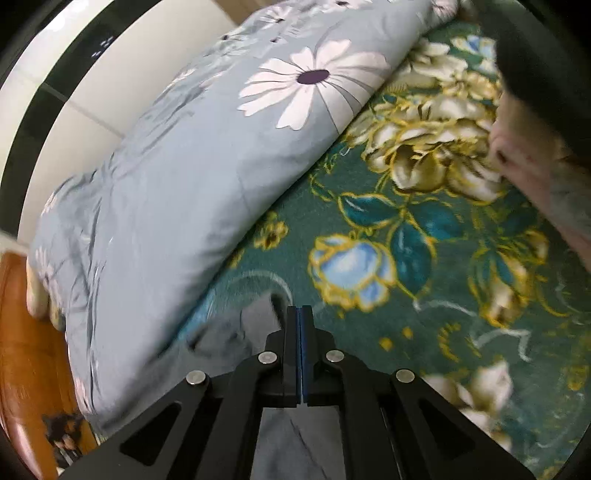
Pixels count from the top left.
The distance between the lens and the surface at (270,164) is 23 cm.
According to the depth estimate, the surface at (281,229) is 25 cm from the camera.
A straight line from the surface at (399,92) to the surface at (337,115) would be 10 cm long.
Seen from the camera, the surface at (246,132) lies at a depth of 25 cm.
